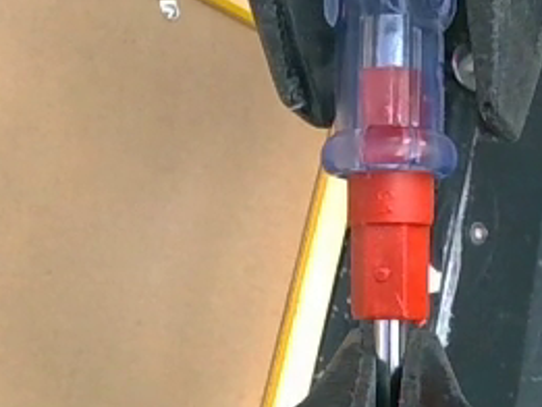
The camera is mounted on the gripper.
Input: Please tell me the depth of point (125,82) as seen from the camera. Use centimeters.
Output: Looks like 36.5 centimeters.
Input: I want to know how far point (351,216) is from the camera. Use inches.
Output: I'd say 4.8 inches.
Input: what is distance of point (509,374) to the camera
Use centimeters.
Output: Roughly 42.9 centimeters from the viewpoint.
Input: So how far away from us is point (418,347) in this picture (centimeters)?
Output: It's about 12.7 centimeters away.
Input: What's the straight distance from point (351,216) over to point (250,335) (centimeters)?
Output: My estimate is 24.6 centimeters.
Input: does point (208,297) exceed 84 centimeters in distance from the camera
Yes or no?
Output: No.
